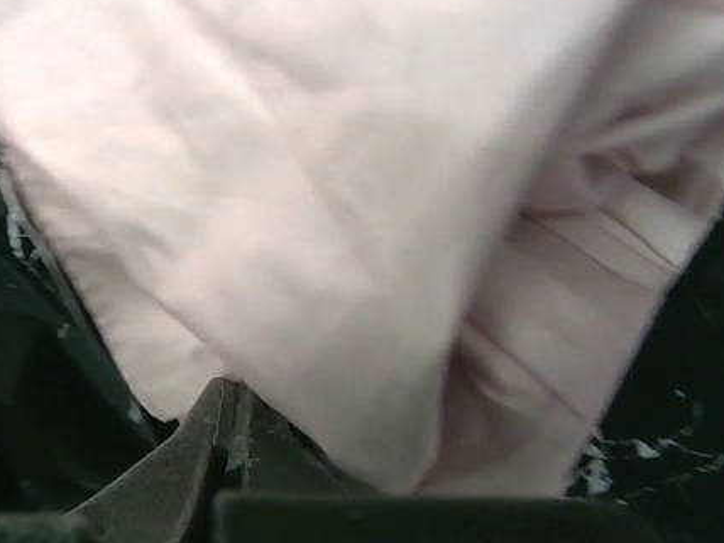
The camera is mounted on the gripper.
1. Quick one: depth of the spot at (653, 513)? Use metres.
It's 0.162m away.
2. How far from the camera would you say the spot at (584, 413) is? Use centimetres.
Roughly 14.4cm from the viewpoint.
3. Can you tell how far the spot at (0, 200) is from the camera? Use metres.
That's 0.308m.
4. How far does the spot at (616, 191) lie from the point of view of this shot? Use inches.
The camera is 5.5in from the spot at (616, 191).
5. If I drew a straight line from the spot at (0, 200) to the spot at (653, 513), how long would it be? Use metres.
Estimated: 0.278m.
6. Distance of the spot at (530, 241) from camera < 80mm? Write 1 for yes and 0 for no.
0
